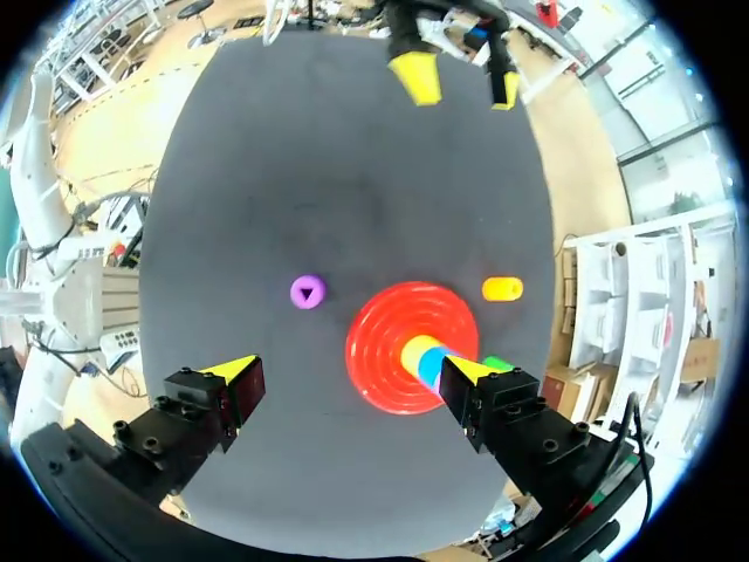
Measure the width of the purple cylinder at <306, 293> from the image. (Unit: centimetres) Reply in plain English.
Approximately 3.4 cm.
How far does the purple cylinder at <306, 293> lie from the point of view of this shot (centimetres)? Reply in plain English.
Approximately 23.9 cm.
